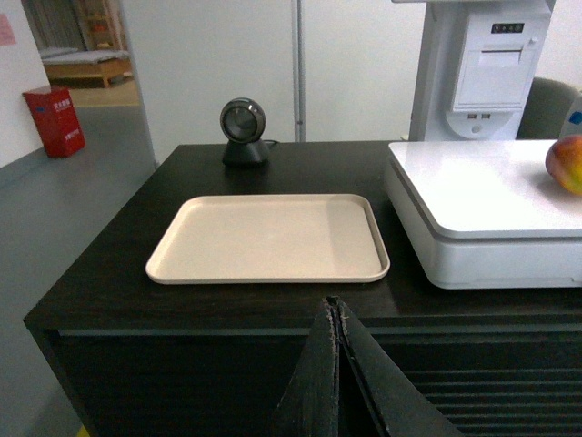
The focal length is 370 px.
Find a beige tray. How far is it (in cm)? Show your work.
Position in the image: (289, 237)
Endpoints: (161, 240), (381, 237)
Size in pixels = √((381 - 161)² + (240 - 237)²) = 220 px
Physical size ≈ 30.2 cm
Depth = focal length × physical size / size in pixels = 370 × 30.2 / 220 = 50.8 cm
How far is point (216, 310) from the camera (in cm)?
40.2
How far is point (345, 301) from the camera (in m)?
0.408
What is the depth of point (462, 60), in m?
0.575
